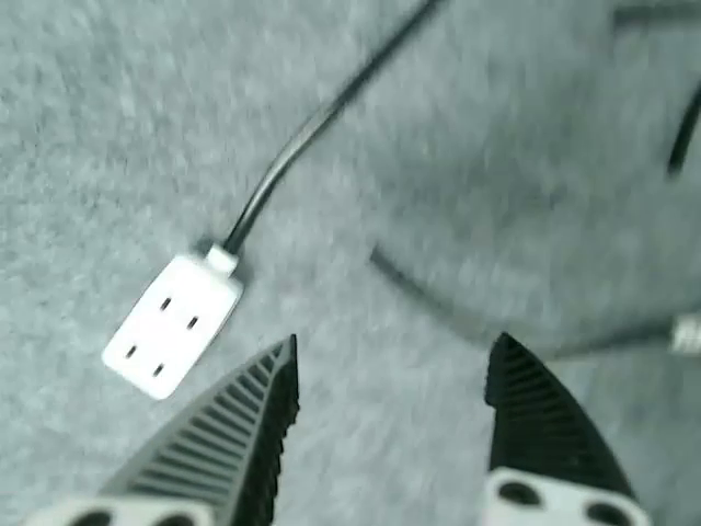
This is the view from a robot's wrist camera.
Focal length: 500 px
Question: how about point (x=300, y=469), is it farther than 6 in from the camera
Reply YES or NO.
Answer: YES

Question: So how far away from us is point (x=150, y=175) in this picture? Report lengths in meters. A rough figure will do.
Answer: 0.18 m

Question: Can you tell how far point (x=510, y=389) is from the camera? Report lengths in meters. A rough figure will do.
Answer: 0.10 m

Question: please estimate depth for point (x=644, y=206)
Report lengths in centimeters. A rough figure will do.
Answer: 17 cm

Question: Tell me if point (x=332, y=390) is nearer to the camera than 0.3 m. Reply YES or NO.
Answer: YES

